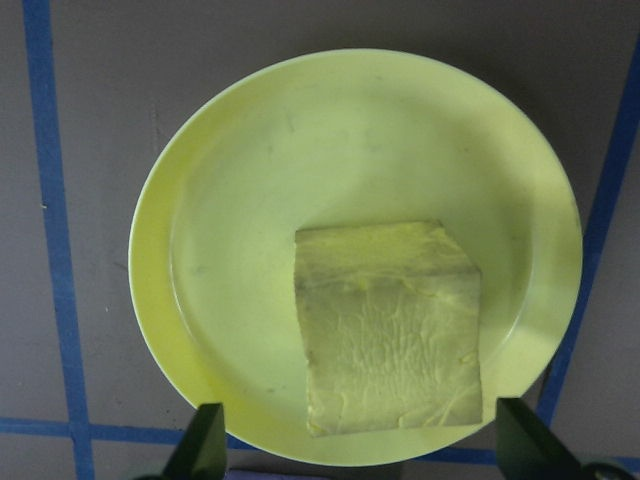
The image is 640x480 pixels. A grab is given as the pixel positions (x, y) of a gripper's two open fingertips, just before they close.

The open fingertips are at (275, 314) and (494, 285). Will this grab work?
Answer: Yes

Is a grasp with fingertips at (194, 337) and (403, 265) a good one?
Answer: No

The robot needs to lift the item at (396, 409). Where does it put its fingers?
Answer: [[280, 323], [488, 307]]

